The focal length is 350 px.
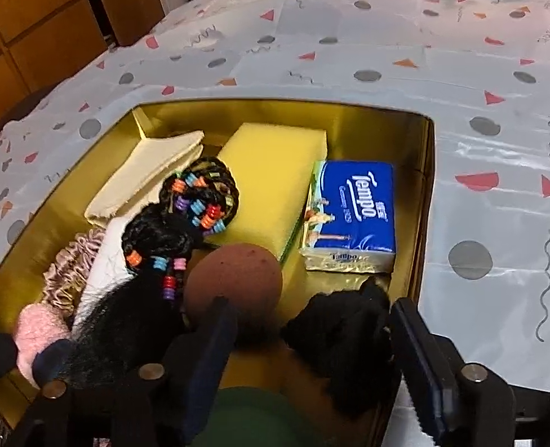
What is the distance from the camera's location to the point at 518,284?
0.173m

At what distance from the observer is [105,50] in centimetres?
107.7

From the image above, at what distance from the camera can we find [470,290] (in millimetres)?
180

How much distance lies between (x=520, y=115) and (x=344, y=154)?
0.198 meters

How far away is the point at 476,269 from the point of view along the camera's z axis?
0.188 m

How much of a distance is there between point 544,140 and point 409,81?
0.157 m

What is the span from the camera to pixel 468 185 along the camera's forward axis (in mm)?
229

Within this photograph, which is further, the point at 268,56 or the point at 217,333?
the point at 268,56

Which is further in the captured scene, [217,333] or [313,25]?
[313,25]

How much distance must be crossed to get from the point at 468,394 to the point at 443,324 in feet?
0.385

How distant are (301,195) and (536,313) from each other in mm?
165

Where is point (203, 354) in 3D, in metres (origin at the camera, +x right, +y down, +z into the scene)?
(-0.020, 0.036, 0.088)

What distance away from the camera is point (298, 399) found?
162mm

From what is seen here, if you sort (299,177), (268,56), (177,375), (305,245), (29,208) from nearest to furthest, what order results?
(177,375)
(305,245)
(299,177)
(29,208)
(268,56)

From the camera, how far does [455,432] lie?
60 millimetres

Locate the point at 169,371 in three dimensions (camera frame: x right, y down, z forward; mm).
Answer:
(-28, 38, 81)

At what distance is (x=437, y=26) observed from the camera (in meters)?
0.465

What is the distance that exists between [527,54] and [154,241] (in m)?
0.500

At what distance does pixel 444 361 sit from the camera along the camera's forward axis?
7.7 centimetres

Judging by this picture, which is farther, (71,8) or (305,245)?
(71,8)

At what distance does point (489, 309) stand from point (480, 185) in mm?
103

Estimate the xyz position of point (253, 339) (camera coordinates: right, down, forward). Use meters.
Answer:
(-0.013, 0.065, 0.188)

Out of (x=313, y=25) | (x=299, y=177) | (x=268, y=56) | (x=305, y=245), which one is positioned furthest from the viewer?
(x=313, y=25)
